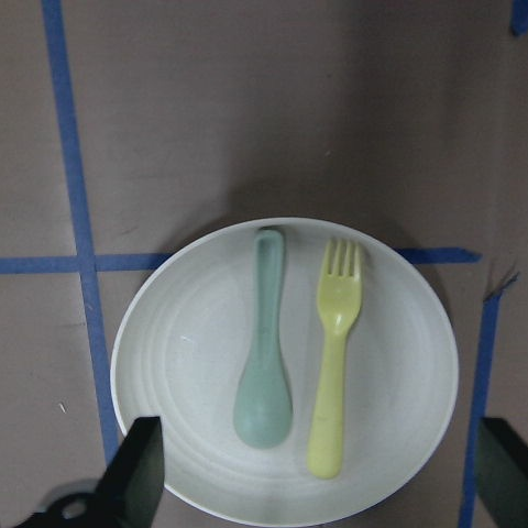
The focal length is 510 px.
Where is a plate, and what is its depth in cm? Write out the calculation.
Pixel: (183, 338)
Opposite edges: (111, 372), (457, 372)
Size in pixels = 457 - 111 = 346 px
True size ≈ 20.0 cm
Depth = focal length · true size / size in pixels = 510 · 20.0 / 346 = 29.5 cm
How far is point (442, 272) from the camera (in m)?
0.31
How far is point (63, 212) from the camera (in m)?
0.29
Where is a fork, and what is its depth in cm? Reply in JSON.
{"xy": [340, 290], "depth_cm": 29.7}
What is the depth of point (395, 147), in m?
0.29
